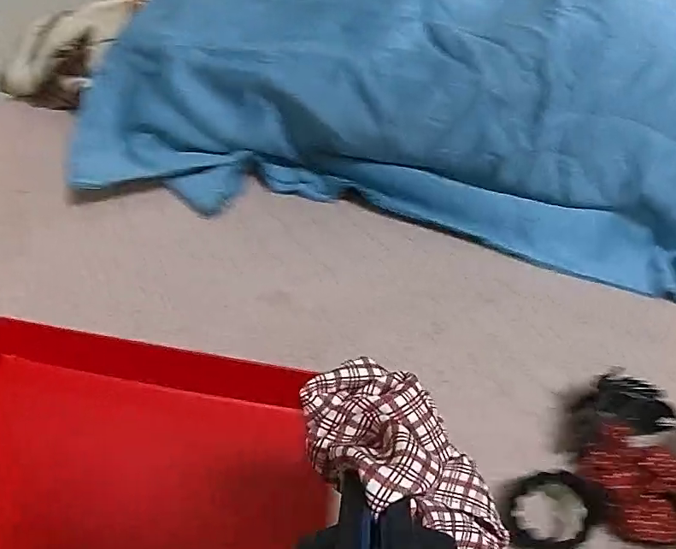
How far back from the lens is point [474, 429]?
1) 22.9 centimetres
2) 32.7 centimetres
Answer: 2
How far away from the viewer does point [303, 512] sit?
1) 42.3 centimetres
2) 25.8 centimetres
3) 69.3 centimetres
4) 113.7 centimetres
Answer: 2
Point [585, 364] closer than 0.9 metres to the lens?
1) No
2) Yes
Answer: 2
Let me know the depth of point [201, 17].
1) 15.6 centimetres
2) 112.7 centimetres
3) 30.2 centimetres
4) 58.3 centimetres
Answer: 4
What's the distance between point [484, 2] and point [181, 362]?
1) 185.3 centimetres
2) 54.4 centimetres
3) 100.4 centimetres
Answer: 2
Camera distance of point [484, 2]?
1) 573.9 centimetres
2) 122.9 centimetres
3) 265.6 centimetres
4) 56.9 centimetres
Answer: 4
